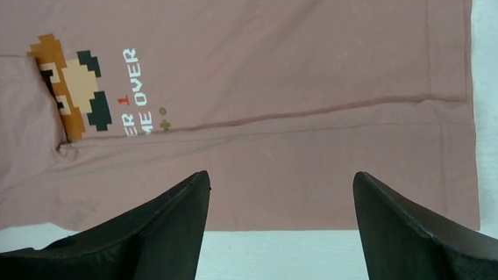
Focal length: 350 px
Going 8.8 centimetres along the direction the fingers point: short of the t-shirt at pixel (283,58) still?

Yes

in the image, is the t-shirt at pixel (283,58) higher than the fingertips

Yes

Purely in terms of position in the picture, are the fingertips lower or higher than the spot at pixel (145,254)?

Higher

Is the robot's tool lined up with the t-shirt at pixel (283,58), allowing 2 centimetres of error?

No

